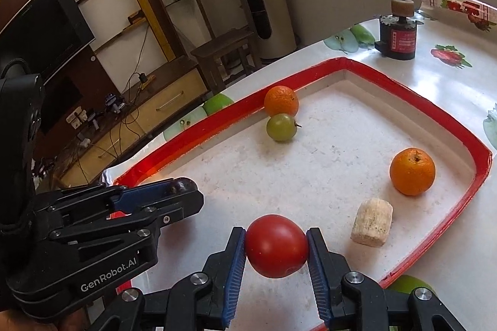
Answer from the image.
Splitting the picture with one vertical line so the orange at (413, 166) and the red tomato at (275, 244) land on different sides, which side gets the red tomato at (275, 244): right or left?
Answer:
Left.
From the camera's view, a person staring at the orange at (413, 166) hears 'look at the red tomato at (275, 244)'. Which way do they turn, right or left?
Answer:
Left.
